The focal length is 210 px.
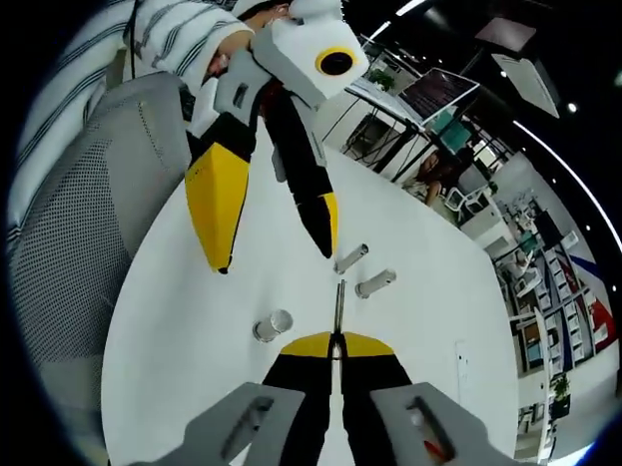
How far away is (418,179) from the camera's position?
2.051 metres

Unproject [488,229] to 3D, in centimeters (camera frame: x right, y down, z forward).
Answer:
(261.6, -8.7, 232.0)

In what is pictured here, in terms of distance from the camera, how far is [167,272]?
0.631 ft

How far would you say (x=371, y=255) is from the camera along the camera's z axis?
0.356 metres

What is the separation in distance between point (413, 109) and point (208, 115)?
0.683 meters

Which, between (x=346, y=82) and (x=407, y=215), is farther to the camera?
(x=407, y=215)

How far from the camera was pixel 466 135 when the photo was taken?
123.5 cm

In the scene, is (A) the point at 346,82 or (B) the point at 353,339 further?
(A) the point at 346,82

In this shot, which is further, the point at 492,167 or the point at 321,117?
the point at 492,167

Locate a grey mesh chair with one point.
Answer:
(84, 226)

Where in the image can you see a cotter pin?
(339, 300)

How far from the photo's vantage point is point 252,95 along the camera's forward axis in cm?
9.8

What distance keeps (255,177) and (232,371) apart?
0.285m

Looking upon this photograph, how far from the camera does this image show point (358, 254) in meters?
0.264

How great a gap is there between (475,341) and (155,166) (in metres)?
0.748

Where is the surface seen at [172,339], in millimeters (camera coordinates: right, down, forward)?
(-141, 103, 157)

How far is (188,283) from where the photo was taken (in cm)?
19.9

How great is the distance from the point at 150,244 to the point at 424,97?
786 mm

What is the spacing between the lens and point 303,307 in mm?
247
